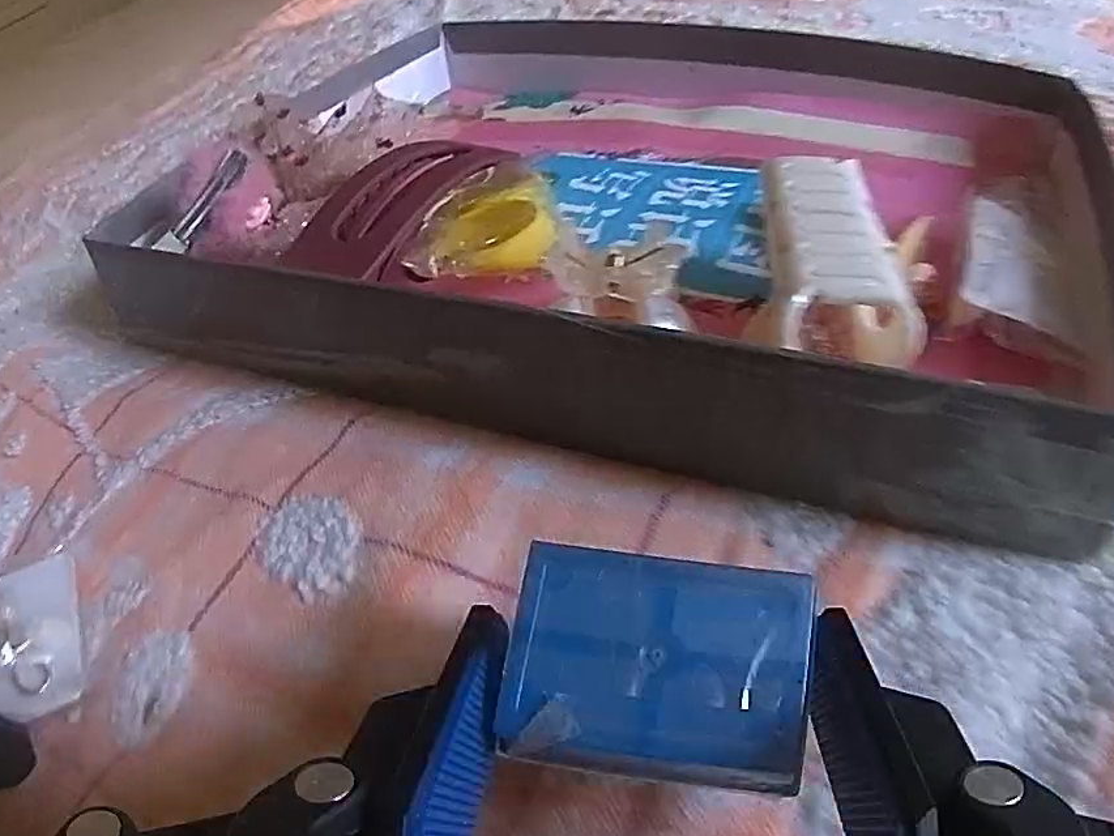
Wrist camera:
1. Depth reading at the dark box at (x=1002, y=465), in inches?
5
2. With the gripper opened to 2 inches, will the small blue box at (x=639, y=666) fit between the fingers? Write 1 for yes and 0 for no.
1
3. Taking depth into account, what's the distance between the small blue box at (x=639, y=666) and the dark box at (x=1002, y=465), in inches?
3
